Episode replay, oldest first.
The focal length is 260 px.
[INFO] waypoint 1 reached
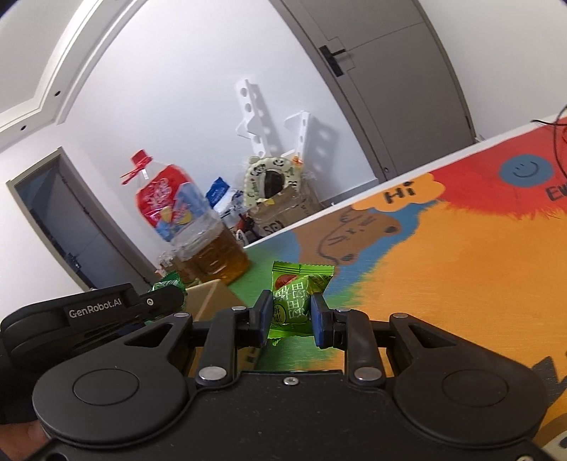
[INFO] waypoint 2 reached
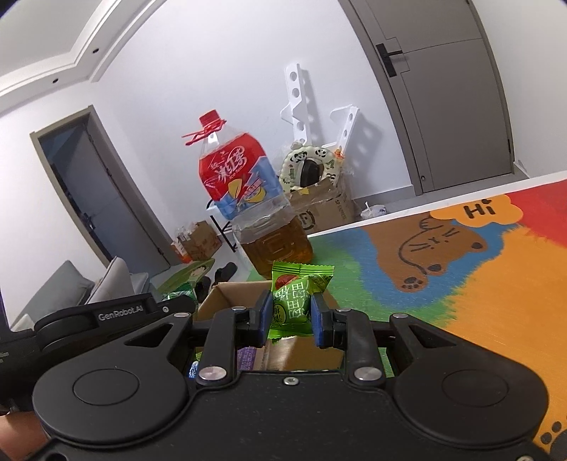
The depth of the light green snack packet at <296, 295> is 5 inches.
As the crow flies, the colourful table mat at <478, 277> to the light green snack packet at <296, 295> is 10 inches.
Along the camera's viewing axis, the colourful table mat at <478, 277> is 10 inches out.
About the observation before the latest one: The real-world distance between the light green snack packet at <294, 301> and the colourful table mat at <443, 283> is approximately 7 inches.
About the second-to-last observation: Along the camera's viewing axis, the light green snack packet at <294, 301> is 5 inches out.
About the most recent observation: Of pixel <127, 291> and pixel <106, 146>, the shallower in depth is pixel <127, 291>.
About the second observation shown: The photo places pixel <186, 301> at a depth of 7 inches.
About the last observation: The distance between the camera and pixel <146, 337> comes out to 3 inches.
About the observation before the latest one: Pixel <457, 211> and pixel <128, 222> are 113 inches apart.
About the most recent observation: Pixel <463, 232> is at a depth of 13 inches.
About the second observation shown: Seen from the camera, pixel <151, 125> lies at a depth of 81 inches.
